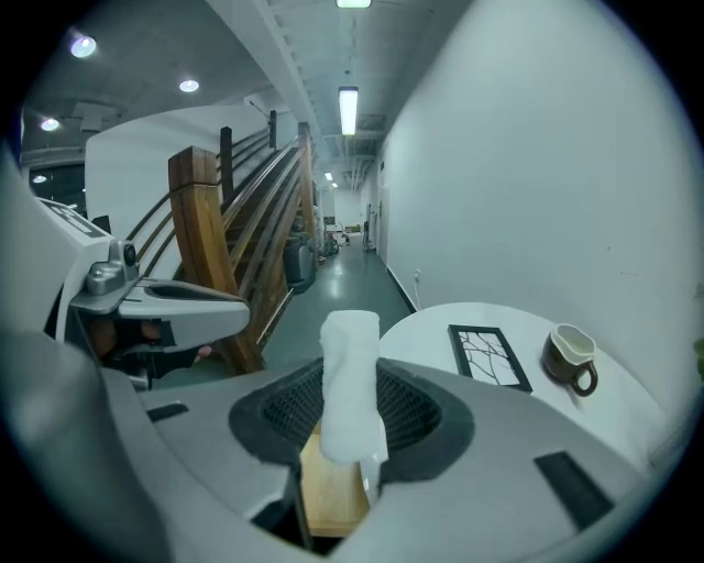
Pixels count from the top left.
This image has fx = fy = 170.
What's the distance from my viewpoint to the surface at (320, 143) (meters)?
2.625 meters
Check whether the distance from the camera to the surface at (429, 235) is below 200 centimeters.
yes
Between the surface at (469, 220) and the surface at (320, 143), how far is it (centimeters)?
322.1 centimeters
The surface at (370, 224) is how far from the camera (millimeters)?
3741 millimeters
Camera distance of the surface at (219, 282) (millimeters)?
612 millimeters
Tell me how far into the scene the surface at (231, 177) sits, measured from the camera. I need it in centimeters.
216.5 centimeters
